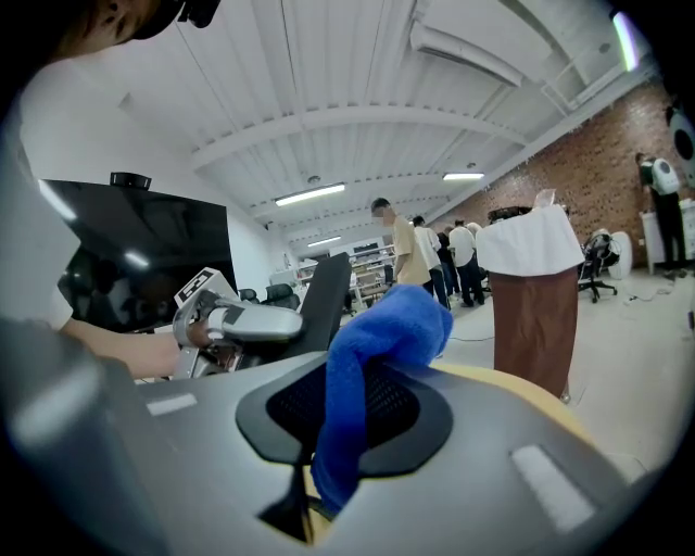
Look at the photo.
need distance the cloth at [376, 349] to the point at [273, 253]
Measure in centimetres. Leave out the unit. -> 442.3
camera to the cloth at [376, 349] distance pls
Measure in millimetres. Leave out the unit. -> 79
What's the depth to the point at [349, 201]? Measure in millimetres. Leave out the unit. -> 3984
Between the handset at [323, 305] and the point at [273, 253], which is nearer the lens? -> handset at [323, 305]
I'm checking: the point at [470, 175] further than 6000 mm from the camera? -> no
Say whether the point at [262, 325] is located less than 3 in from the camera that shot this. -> no
